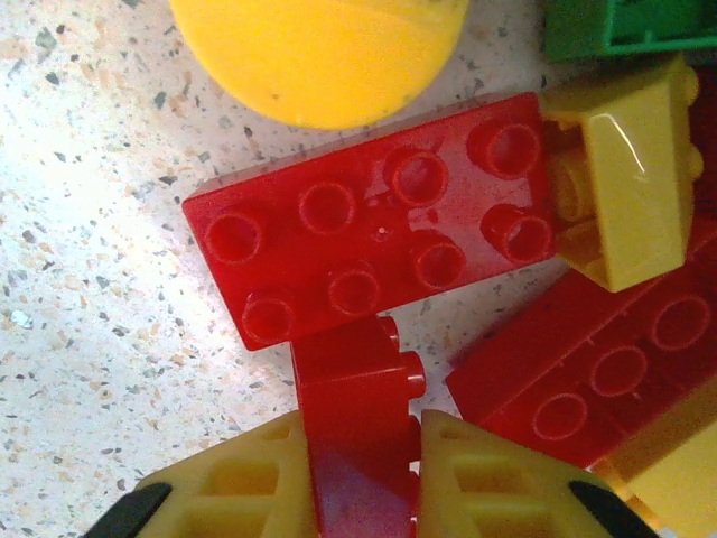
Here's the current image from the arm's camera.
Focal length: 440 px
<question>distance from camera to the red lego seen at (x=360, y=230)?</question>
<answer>8.0 cm.</answer>
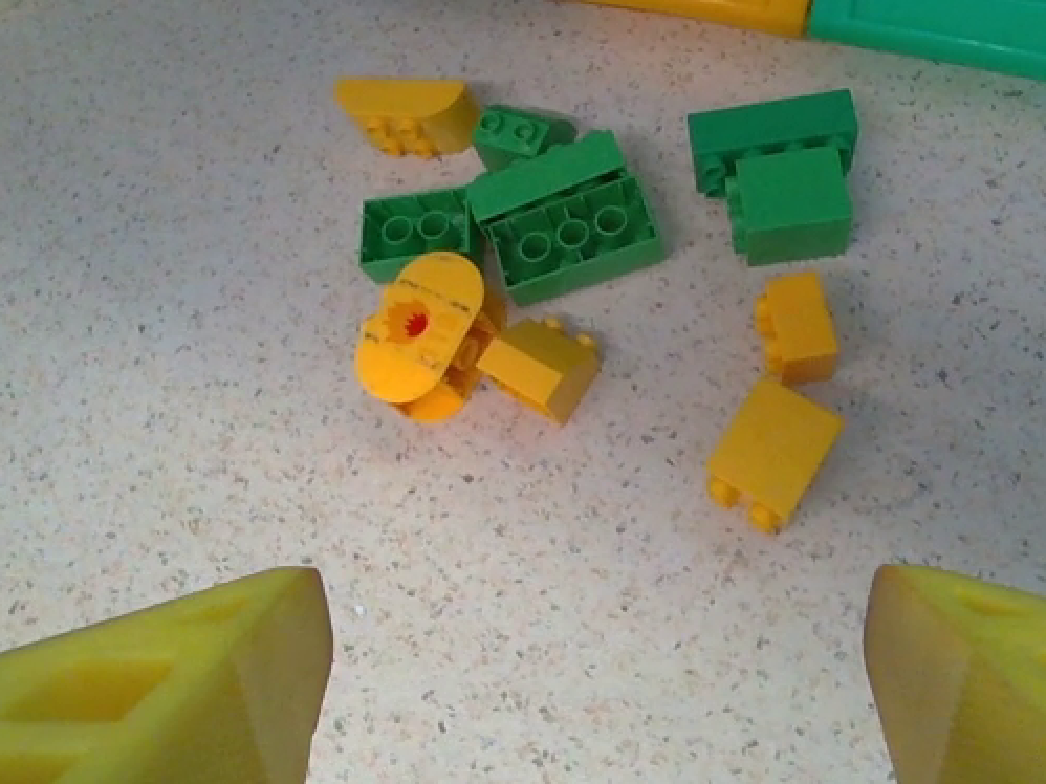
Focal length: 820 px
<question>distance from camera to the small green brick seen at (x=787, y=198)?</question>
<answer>30.4 cm.</answer>
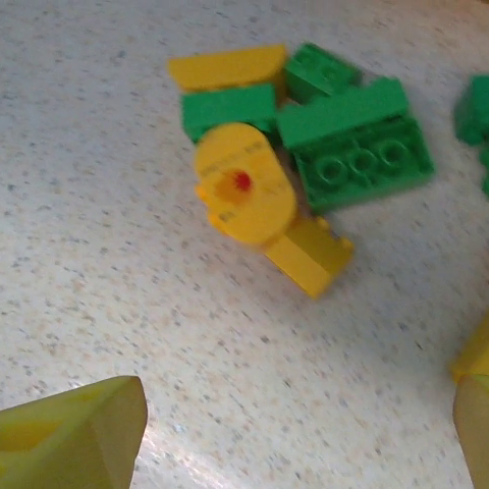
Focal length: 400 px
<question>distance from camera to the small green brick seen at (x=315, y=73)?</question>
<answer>20.2 cm.</answer>
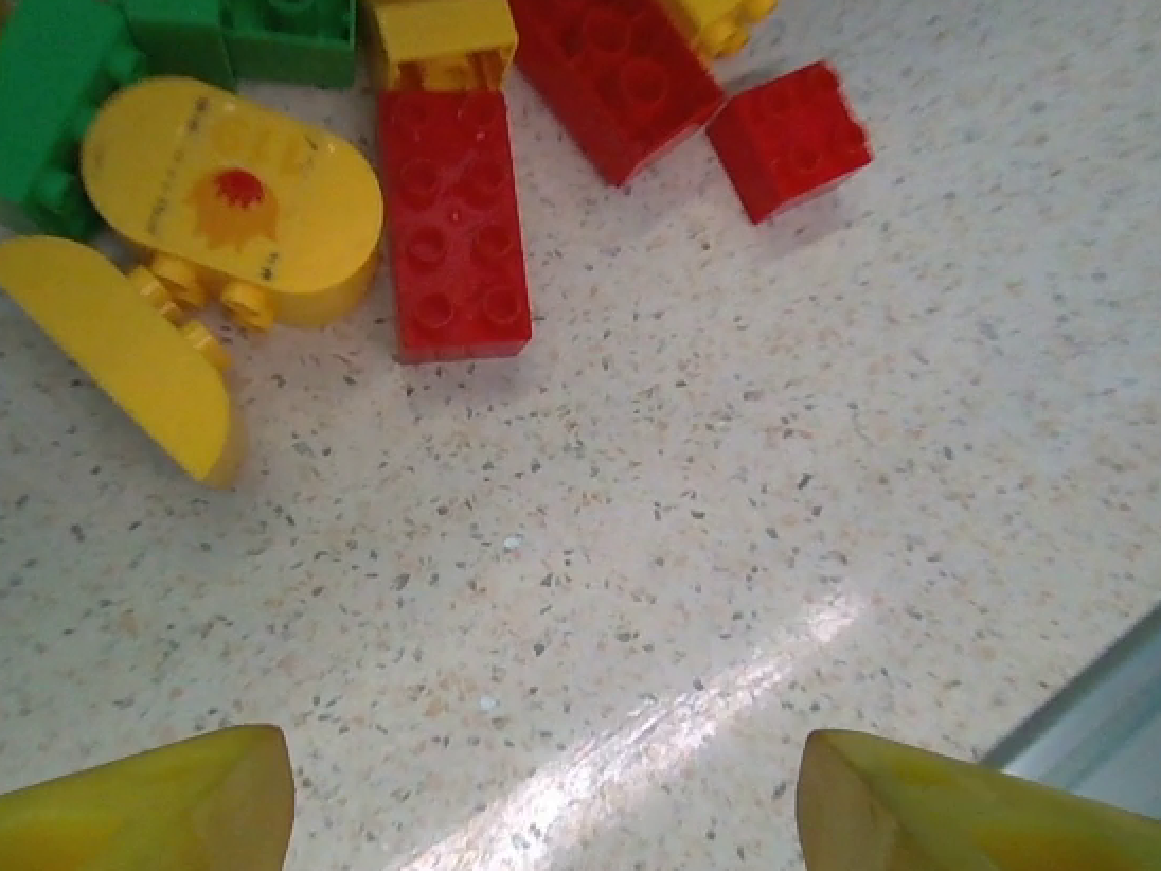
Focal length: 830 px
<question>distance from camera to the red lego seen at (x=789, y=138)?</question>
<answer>22.0 cm.</answer>
